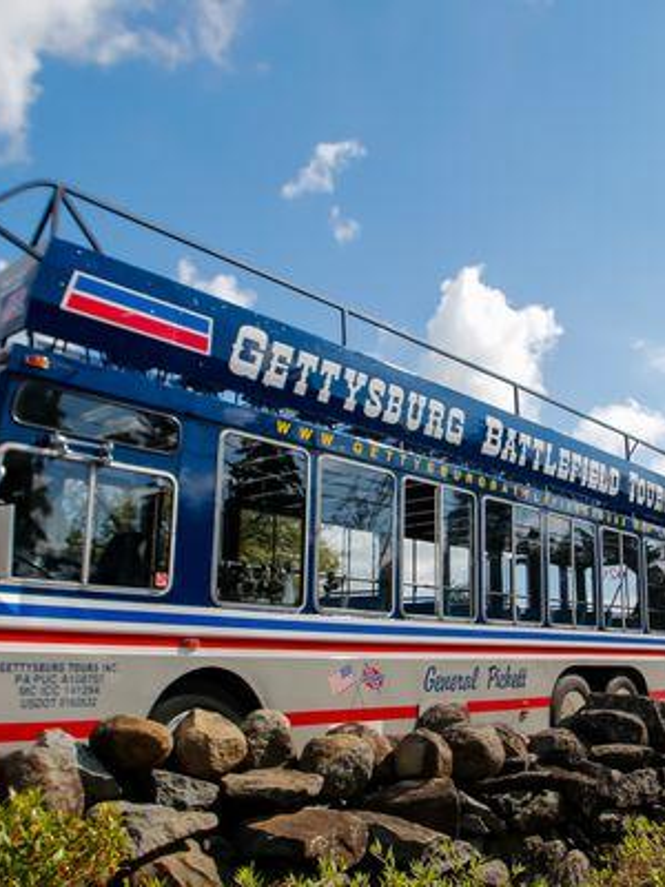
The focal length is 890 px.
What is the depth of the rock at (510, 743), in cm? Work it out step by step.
Edge pixels: (505, 723), (523, 760)
Real size ≈ 30.6 cm
Size in the image = sqrt((523 - 505)^2 + (760 - 723)^2) = 41 px
Depth = focal length * real size / size in the image = 890 * 30.6 / 41 = 664.2 cm
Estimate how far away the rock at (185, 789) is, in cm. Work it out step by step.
Edge pixels: (152, 784), (217, 800)
Real size ≈ 37.1 cm
Size in the image = sqrt((217 - 152)^2 + (800 - 784)^2) = 67 px
Depth = focal length * real size / size in the image = 890 * 37.1 / 67 = 492.8 cm
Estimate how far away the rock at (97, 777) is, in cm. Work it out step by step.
Edge pixels: (79, 740), (92, 805)
Real size ≈ 36.0 cm
Size in the image = sqrt((92 - 79)^2 + (805 - 740)^2) = 66 px
Depth = focal length * real size / size in the image = 890 * 36.0 / 66 = 485.5 cm
